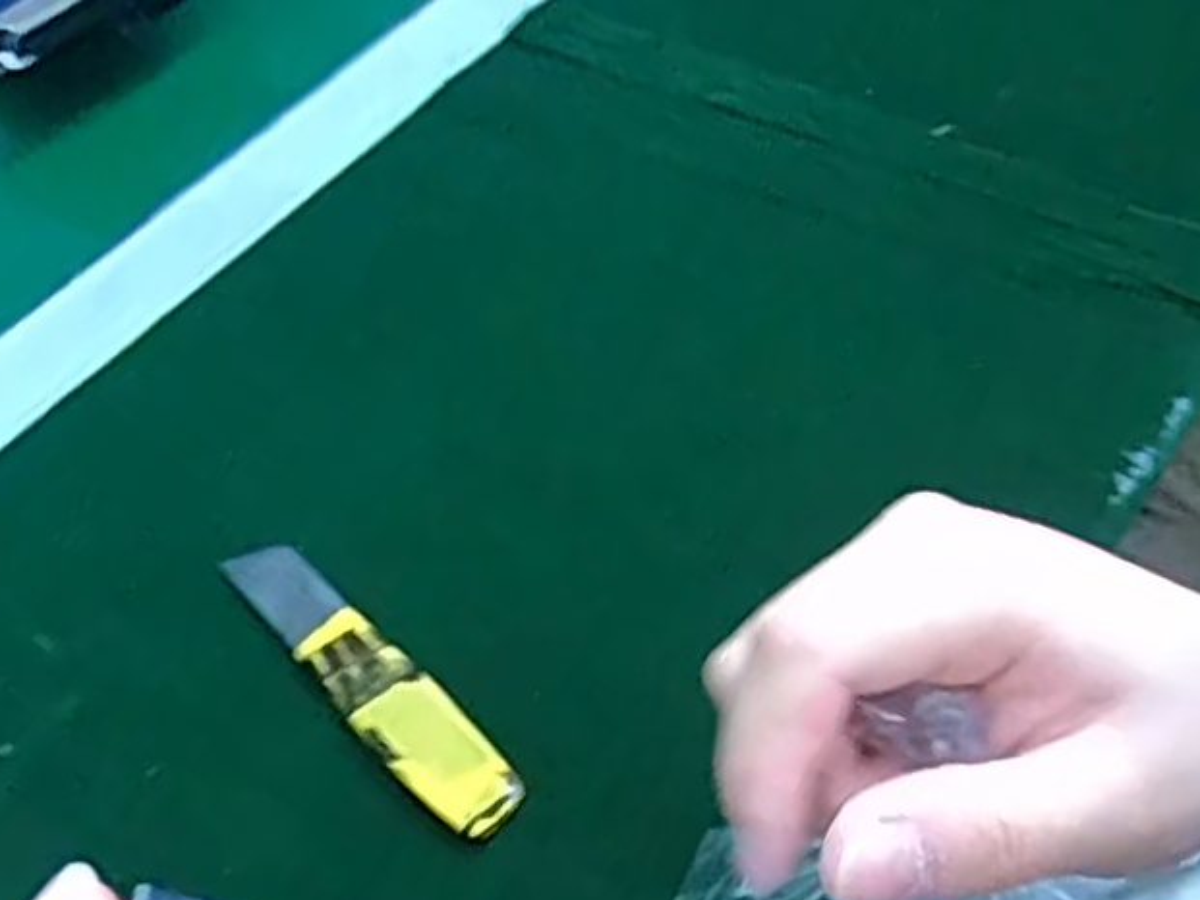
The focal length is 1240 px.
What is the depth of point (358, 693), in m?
0.337
